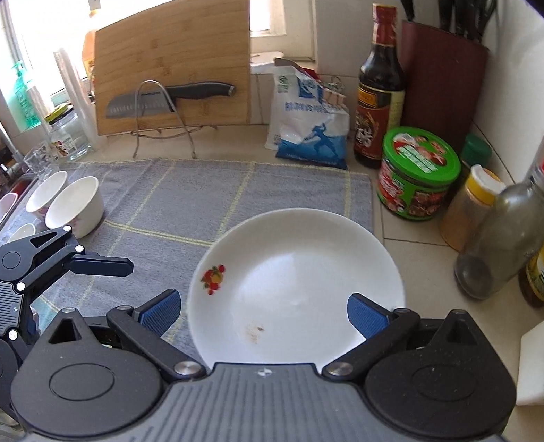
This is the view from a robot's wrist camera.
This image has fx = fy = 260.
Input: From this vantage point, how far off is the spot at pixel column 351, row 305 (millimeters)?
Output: Maybe 120 millimeters.
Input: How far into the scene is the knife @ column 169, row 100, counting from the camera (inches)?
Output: It's roughly 14.9 inches from the lens.
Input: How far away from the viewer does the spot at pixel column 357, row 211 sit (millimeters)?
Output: 315 millimeters or so.
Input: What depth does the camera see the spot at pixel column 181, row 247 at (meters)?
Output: The depth is 0.302 meters.
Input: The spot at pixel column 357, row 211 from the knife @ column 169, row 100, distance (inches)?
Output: About 13.5 inches apart.
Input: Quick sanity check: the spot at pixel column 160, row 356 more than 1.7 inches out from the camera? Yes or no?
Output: Yes.
